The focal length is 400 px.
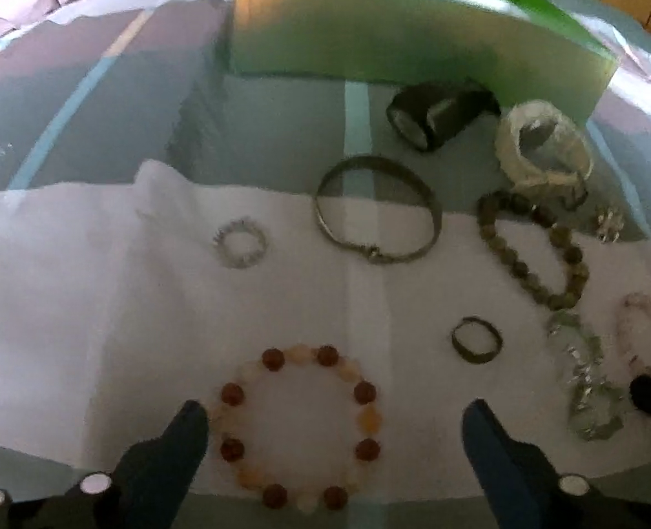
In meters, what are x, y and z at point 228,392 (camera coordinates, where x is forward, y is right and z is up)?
(0.125, -0.033, -0.042)

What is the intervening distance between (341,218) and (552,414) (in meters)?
0.12

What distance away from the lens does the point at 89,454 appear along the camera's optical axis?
0.10 m

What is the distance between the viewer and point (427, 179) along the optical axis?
198 mm

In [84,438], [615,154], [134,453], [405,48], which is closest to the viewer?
[134,453]

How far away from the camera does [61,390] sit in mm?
115

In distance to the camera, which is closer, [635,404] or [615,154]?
[635,404]

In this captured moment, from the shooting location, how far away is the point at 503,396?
13.5cm

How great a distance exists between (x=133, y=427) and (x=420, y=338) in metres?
0.11

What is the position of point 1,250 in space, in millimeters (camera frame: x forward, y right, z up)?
(145, -158, 11)

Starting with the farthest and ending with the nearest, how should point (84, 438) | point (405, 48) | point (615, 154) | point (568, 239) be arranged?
1. point (615, 154)
2. point (405, 48)
3. point (568, 239)
4. point (84, 438)

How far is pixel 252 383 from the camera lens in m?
0.13

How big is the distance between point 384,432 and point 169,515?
7.6 cm

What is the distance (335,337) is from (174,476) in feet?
0.26

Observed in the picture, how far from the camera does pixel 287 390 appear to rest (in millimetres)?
129

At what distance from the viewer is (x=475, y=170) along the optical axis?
0.21m

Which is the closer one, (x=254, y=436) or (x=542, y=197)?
(x=254, y=436)

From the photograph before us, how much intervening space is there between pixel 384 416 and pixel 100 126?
0.22 meters

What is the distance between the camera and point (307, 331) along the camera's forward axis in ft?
0.47

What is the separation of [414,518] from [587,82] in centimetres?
30.1

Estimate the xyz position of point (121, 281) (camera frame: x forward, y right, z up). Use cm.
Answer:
(14.2, -8.1, -0.5)

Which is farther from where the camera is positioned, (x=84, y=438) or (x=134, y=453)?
(x=84, y=438)

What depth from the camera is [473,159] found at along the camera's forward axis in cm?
21.4
